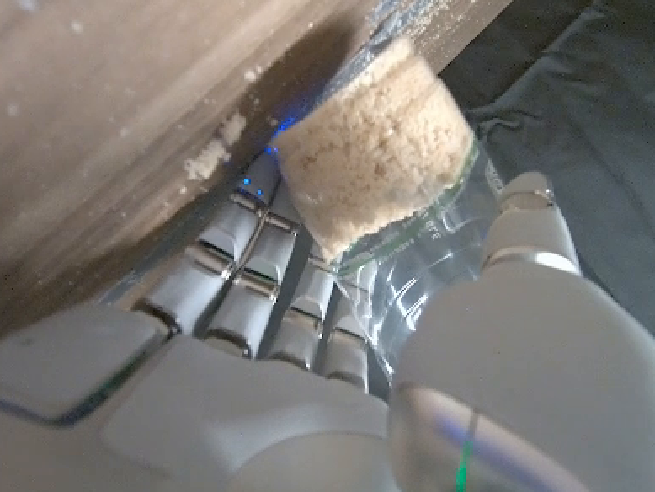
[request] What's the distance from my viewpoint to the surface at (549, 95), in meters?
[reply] I'd estimate 0.490 meters.
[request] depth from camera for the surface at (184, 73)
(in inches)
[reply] It's 3.3 inches away.
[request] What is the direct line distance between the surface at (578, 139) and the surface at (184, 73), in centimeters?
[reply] About 54.7 centimeters apart.
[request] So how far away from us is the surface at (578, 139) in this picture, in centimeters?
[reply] Roughly 49.0 centimeters.
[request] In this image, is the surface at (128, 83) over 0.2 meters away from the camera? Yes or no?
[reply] No.
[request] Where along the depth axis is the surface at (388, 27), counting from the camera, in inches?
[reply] 6.6 inches or so.
